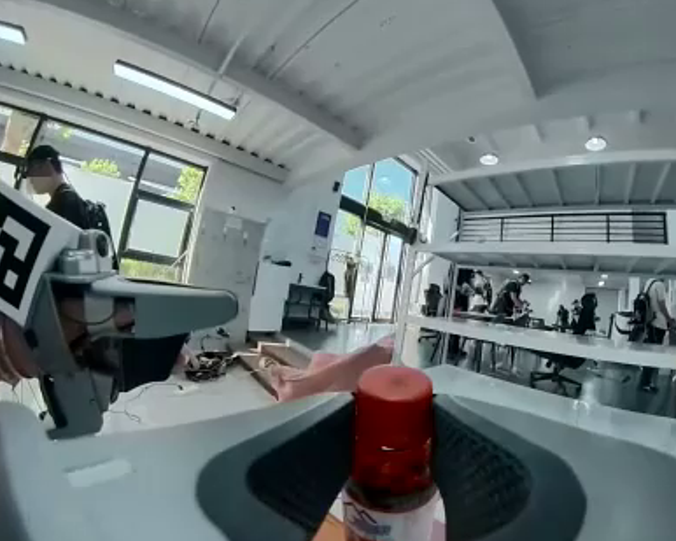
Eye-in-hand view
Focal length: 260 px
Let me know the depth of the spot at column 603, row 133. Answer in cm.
332 centimeters
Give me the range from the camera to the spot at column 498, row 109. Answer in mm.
1602 millimeters
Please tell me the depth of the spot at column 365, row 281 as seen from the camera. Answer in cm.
573 centimeters
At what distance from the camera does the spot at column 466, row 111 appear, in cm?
182 centimeters
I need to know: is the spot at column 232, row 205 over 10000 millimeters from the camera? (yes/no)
No
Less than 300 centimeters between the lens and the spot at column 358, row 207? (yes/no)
No
